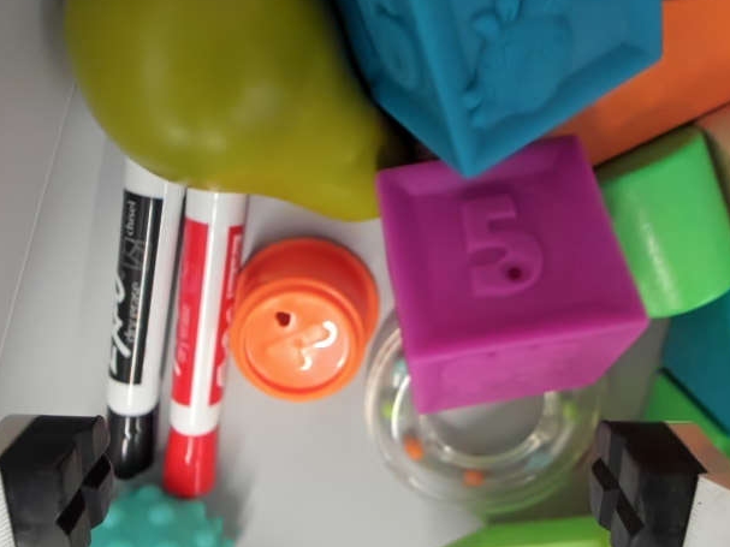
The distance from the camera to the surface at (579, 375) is 15.9 cm.
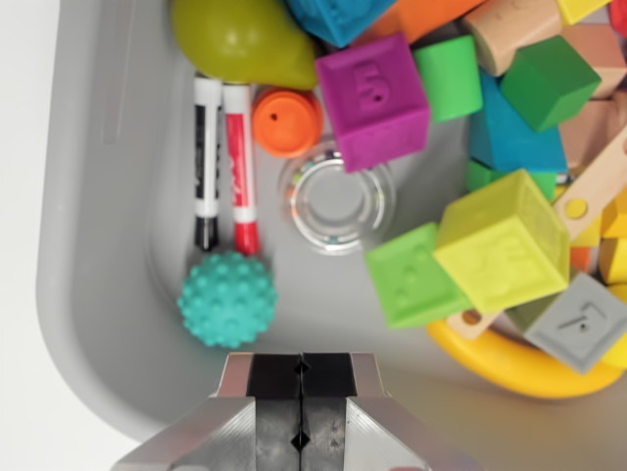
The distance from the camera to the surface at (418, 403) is 38.3 cm.
